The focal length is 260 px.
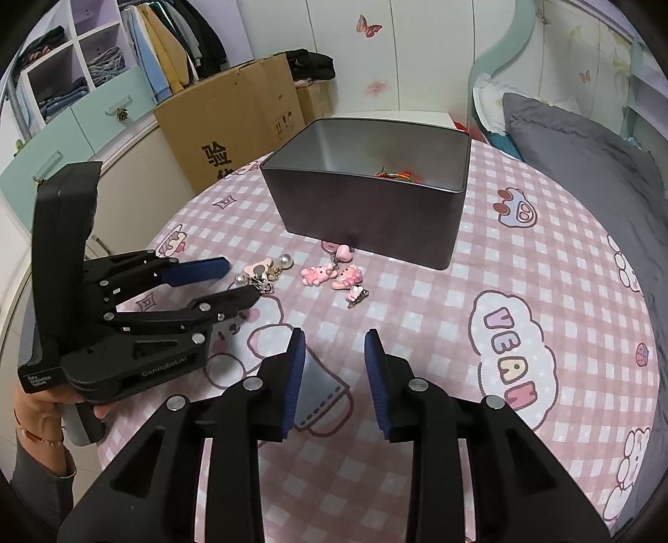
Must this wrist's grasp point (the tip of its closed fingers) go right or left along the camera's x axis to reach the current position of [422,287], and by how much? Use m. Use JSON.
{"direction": "right", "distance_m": 0.058}

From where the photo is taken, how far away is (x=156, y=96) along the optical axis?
26.51 inches

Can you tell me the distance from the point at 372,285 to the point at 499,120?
1.130 meters

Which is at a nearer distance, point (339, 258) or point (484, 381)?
point (484, 381)

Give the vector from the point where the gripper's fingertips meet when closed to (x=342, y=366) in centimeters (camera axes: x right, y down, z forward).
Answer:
(0.4, 1.8, 1.4)

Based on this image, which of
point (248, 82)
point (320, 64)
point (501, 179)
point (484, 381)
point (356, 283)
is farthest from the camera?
point (320, 64)

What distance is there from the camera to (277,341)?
160 mm

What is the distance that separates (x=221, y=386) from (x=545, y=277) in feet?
0.799

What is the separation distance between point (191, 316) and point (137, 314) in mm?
33

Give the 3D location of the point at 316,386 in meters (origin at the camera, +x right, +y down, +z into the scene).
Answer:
(-0.010, 0.066, 0.138)

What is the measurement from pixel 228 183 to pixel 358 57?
3.804 feet

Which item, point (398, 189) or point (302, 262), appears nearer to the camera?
point (398, 189)

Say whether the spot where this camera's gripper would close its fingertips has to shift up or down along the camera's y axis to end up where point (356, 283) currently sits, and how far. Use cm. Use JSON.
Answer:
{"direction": "up", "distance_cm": 2.9}

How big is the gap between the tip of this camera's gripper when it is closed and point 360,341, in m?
0.027

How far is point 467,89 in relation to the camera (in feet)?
3.020

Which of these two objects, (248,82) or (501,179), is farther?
(248,82)

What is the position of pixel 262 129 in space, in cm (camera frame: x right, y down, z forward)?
(-21.6, -43.5, 67.8)

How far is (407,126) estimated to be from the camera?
18.3 centimetres

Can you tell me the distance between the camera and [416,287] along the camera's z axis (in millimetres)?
166

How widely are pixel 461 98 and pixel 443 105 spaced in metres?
0.109

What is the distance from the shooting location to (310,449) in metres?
0.116

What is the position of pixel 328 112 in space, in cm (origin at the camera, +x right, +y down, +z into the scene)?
(-2.6, -81.0, 112.7)

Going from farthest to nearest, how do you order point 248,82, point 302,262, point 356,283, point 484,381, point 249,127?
point 249,127, point 248,82, point 302,262, point 356,283, point 484,381

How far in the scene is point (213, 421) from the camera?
63 mm

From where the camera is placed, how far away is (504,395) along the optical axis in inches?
4.38

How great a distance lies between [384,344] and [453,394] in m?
0.051

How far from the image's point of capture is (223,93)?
1.878ft
